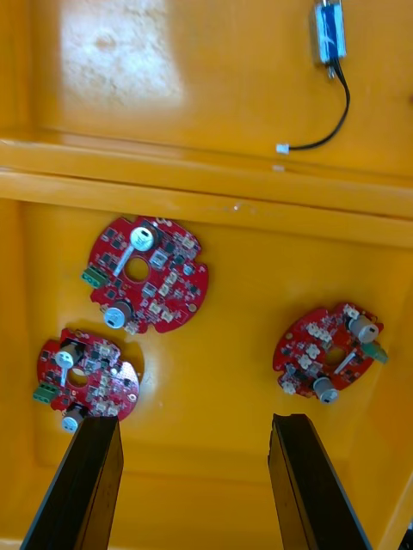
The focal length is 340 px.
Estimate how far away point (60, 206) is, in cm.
24.5
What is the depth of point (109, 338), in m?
0.279
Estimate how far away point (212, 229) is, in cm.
24.8
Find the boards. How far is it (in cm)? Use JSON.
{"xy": [145, 272], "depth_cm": 25.6}
